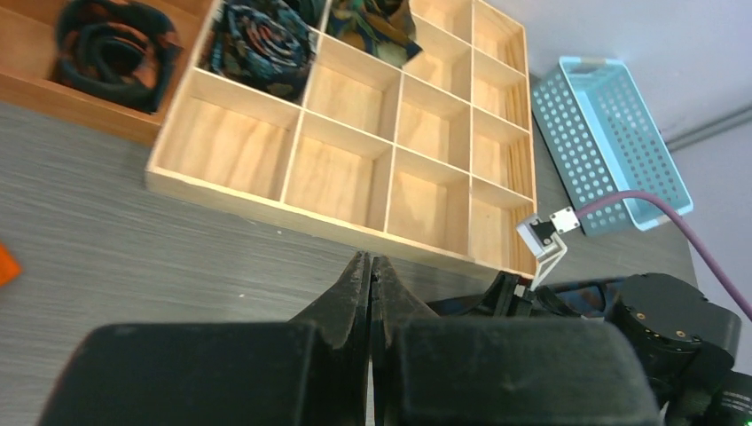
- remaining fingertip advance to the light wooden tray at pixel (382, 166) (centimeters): 24.5
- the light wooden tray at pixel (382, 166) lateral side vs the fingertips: right
